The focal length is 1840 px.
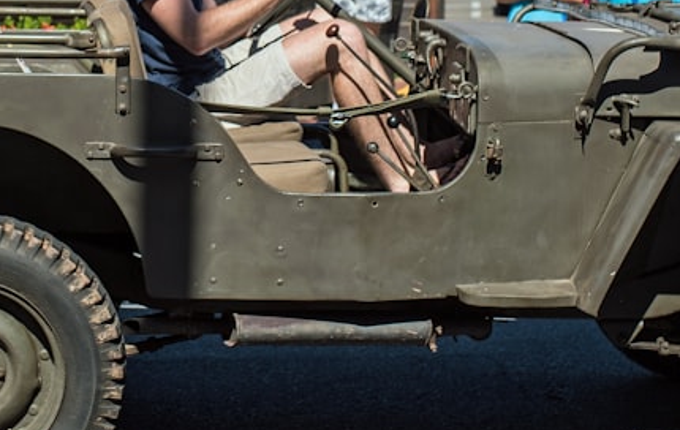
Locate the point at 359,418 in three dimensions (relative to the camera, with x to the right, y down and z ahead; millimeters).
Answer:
(63, 649, 5913)

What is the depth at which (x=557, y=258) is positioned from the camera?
16.2 ft

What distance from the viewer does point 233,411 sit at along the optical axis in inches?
235

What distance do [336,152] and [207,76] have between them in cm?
52

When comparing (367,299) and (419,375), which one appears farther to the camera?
(419,375)

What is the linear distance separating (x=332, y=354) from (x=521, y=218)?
1.93 m

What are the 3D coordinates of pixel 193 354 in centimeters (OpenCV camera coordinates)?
(-53, 50, 664)

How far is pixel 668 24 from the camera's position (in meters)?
5.33

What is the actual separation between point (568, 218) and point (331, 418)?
135 cm

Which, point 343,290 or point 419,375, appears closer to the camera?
point 343,290

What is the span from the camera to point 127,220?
4.86 m

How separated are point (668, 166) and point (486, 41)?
0.71 meters

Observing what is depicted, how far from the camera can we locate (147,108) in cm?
478

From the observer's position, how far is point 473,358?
667cm

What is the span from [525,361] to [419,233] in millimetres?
1882

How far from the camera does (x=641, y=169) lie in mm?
4810

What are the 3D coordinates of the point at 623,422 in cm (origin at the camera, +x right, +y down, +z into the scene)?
(90, 66, 588)

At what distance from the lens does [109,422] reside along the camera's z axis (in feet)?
15.9

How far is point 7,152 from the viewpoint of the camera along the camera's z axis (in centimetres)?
510

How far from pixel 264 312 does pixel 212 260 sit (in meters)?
0.25

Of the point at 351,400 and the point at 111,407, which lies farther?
the point at 351,400
